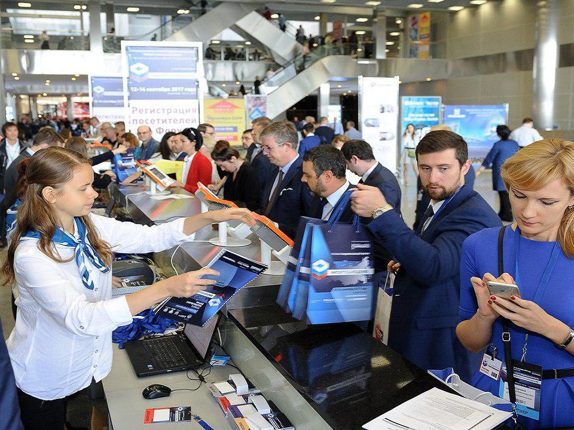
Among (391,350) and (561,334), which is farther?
(391,350)

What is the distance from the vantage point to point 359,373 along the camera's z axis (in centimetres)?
174

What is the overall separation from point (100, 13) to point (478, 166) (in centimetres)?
1468

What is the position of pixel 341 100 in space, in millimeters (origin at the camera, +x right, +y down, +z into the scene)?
(3079, -6494, 32643)

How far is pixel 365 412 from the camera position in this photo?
1505 mm

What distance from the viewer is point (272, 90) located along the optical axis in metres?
20.7

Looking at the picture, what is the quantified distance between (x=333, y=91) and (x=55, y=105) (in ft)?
115

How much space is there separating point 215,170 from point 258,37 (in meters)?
15.7

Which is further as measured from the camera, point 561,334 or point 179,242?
point 179,242

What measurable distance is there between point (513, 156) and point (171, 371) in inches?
65.6

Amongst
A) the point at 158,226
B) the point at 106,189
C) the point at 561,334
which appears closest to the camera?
the point at 561,334

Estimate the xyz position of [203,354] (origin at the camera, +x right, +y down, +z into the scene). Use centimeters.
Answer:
(-37, 63, 257)

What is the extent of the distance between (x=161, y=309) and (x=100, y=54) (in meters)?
19.6

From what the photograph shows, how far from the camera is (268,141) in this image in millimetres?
4181

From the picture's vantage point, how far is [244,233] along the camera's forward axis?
3340 millimetres

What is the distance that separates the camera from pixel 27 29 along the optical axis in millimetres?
20360

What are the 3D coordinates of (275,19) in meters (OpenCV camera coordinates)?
(-0.57, -9.50, 27.98)

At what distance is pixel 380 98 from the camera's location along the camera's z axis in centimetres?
1376

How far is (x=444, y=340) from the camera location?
7.55 ft

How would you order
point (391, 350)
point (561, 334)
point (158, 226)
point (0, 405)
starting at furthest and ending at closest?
point (158, 226)
point (391, 350)
point (561, 334)
point (0, 405)

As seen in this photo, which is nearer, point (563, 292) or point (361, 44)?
point (563, 292)

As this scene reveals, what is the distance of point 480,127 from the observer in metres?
16.7

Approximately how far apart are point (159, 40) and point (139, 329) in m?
18.4
